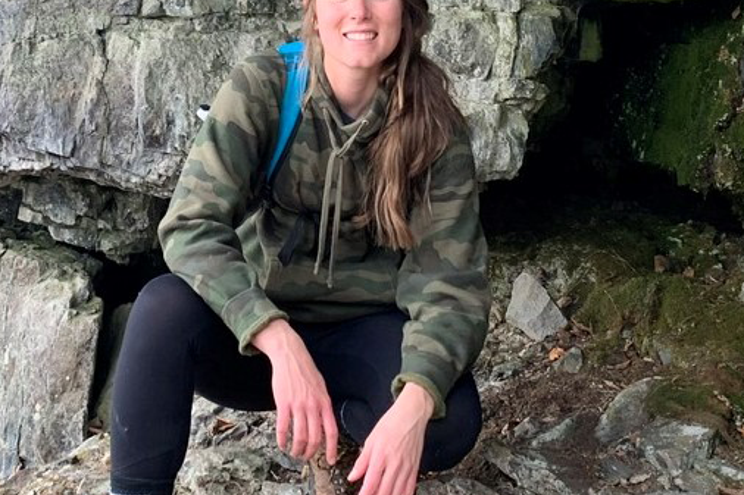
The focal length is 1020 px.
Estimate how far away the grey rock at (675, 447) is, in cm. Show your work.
Edge pixels: (636, 444), (714, 444)
Actual size ≈ 36.5 cm
Size in the image = 714 − 636 = 78 px
Distance = focal length × actual size ÷ size in the image = 1020 × 36.5 ÷ 78 = 477.3 cm
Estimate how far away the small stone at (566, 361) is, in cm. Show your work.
Edge pixels: (553, 363), (583, 363)
Actual size ≈ 17.1 cm
Size in the image = 583 − 553 = 30 px
Distance = focal length × actual size ÷ size in the image = 1020 × 17.1 ÷ 30 = 581.4 cm
